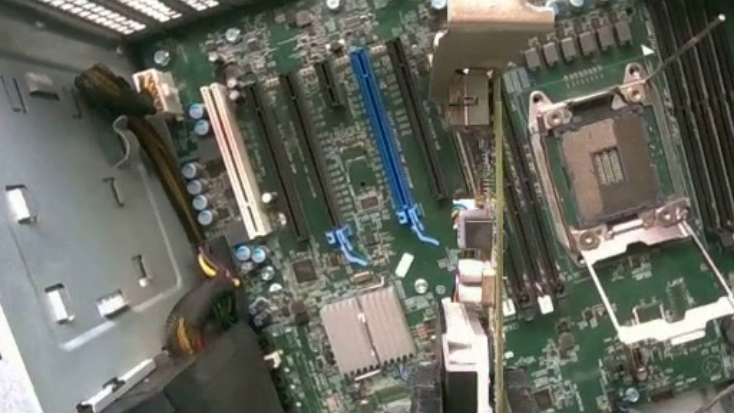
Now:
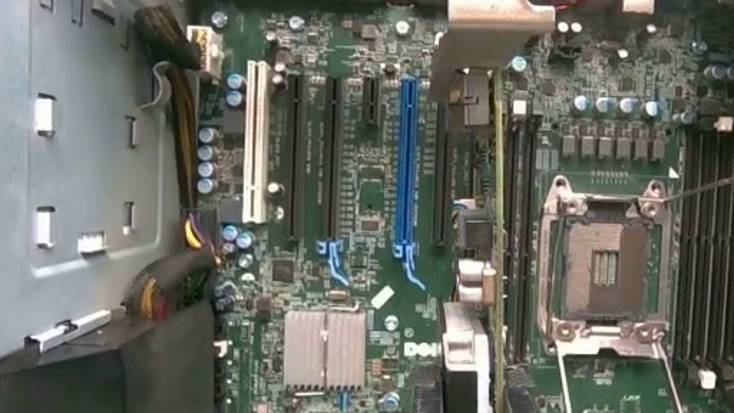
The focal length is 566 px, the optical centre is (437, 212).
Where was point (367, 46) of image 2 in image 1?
[307, 33]
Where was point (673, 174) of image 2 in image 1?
[646, 50]
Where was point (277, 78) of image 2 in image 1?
[233, 94]
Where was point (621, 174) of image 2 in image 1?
[594, 69]
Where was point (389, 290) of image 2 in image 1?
[408, 256]
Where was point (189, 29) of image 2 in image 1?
[135, 77]
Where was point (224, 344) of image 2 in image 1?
[275, 355]
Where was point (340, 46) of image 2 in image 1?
[282, 42]
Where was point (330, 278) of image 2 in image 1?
[349, 264]
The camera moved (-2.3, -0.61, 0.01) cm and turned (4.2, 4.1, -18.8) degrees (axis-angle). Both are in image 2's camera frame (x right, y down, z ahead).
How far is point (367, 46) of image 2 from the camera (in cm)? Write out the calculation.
Match in image 1: (307, 33)
Lens distortion: small
Corrected for the turn = (307, 33) rotated by (-4.2, -4.1, 18.8) degrees = (326, 36)
Shift in x = 326 - 367 = -41 px
Pixels from centre = 326 - 437 = -111 px
Depth = (focal length * move right - pixels from centre * move ahead) / shift = (566 * (-2.3) - (-111) * 0.01) / (-41) = (-1301.8 - (-1.11)) / (-41) = -1300.69 / (-41) = 31.7 cm
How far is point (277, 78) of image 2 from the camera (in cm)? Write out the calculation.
Match in image 1: (233, 94)
Lens distortion: small
Corrected for the turn = (233, 94) rotated by (-4.2, -4.1, 18.8) degrees = (234, 67)
Shift in x = 234 - 277 = -43 px
Pixels from centre = 234 - 437 = -203 px
Depth = (focal length * move right - pixels from centre * move ahead) / shift = (566 * (-2.3) - (-203) * 0.01) / (-43) = (-1301.8 - (-2.03)) / (-43) = -1299.77 / (-43) = 30.2 cm
